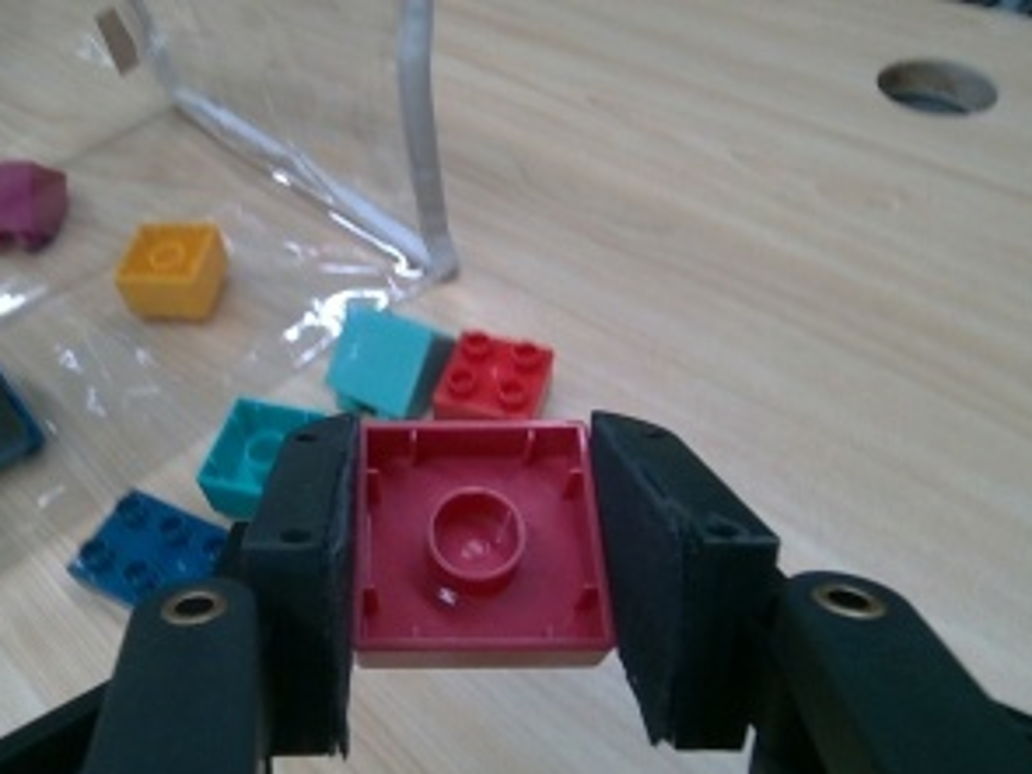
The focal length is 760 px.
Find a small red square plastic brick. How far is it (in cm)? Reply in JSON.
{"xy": [477, 583], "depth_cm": 9.1}
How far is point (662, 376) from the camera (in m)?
0.258
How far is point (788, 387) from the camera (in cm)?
25.1
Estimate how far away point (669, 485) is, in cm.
8.0
